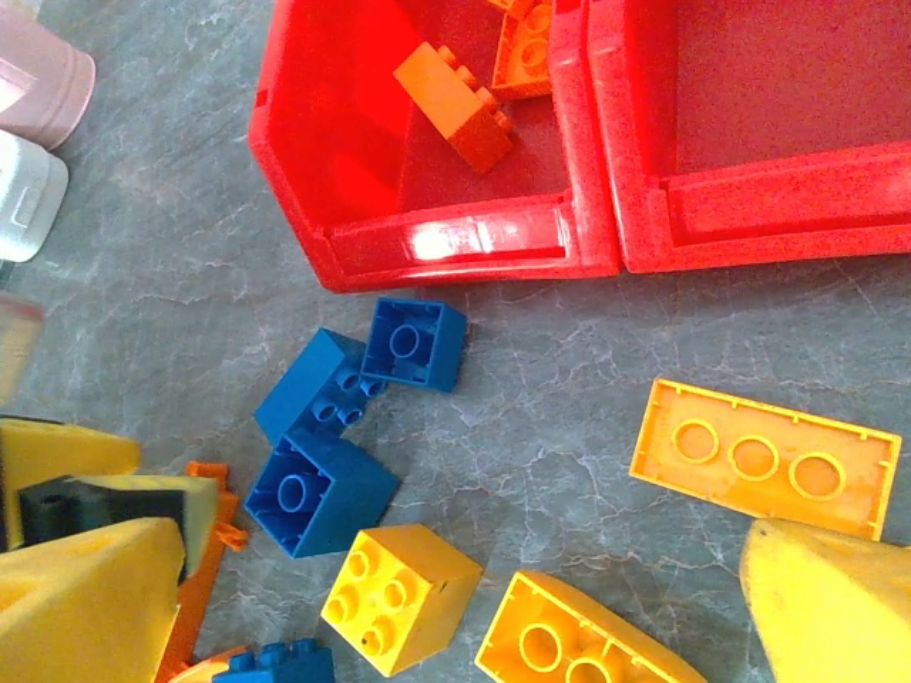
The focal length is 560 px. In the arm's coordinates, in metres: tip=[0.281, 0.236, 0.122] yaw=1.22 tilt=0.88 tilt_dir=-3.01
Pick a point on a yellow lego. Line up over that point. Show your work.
Yellow lego: pixel (403, 589)
Where the gripper would land: (621, 526)
Gap right in the image ≈ -0.056 m
Gap up in the image ≈ -0.017 m
Image right, in the arm's axes = (cos(yaw), sin(yaw)) = (cos(1.22), sin(1.22)) = (0.344, 0.939)
Image up, in the arm's axes = (-sin(yaw), cos(yaw)) = (-0.939, 0.344)
Move = gap right × image right + gap up × image up = -0.056 × (0.344, 0.939) + (-0.017) × (-0.939, 0.344) = (-0.003, -0.058) m
Target = tip + move = (0.281, 0.236) + (-0.003, -0.058) = (0.278, 0.178) m
Distance to move = √((-0.003)² + (-0.058)²) = 0.058 m
Lined up already (within 0.02 m)? 0.058 ≥ 0.02, so no
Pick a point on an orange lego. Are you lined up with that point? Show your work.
Orange lego: pixel (757, 458)
Where the gripper would land: (621, 526)
Gap right in the image ≈ 0.043 m
Gap up in the image ≈ 0.019 m
Image right, in the arm's axes = (cos(yaw), sin(yaw)) = (cos(1.22), sin(1.22)) = (0.344, 0.939)
Image up, in the arm's axes = (-sin(yaw), cos(yaw)) = (-0.939, 0.344)
Move = gap right × image right + gap up × image up = 0.043 × (0.344, 0.939) + 0.019 × (-0.939, 0.344) = (-0.003, 0.047) m
Target = tip + move = (0.281, 0.236) + (-0.003, 0.047) = (0.278, 0.283) m
Distance to move = √((-0.003)² + 0.047²) = 0.047 m
Lined up (within 0.02 m)? 0.047 ≥ 0.02, so no
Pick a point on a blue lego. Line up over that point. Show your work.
Blue lego: pixel (416, 342)
Where the gripper would land: (621, 526)
Gap right in the image ≈ -0.072 m
Gap up in the image ≈ 0.069 m
Image right, in the arm's axes = (cos(yaw), sin(yaw)) = (cos(1.22), sin(1.22)) = (0.344, 0.939)
Image up, in the arm's axes = (-sin(yaw), cos(yaw)) = (-0.939, 0.344)
Move = gap right × image right + gap up × image up = -0.072 × (0.344, 0.939) + 0.069 × (-0.939, 0.344) = (-0.090, -0.044) m
Target = tip + move = (0.281, 0.236) + (-0.090, -0.044) = (0.191, 0.192) m
Distance to move = √((-0.090)² + (-0.044)²) = 0.100 m
Lined up already (within 0.02 m)? 0.100 ≥ 0.02, so no
